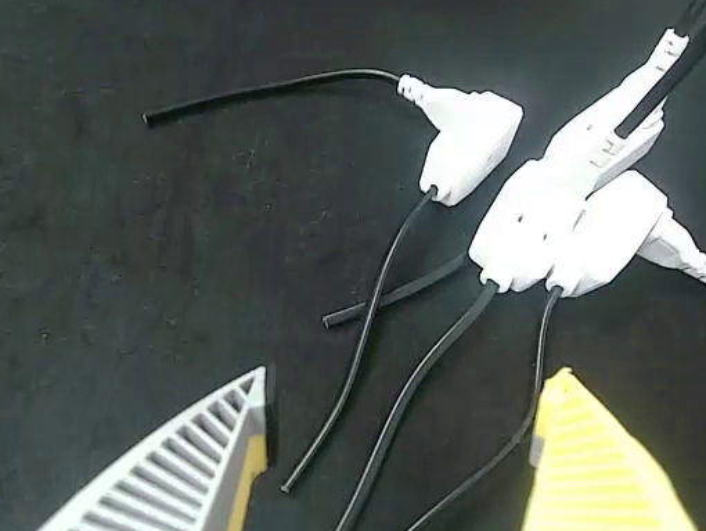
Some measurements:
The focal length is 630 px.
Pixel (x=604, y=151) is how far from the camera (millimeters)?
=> approximately 276 millimeters
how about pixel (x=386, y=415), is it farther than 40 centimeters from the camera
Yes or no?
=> no
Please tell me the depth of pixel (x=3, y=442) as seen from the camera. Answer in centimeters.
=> approximately 19.8 centimeters
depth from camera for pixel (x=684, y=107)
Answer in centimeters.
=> approximately 33.1 centimeters
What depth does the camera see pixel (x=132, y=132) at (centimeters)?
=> approximately 27.3 centimeters
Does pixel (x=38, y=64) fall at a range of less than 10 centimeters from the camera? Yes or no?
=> no
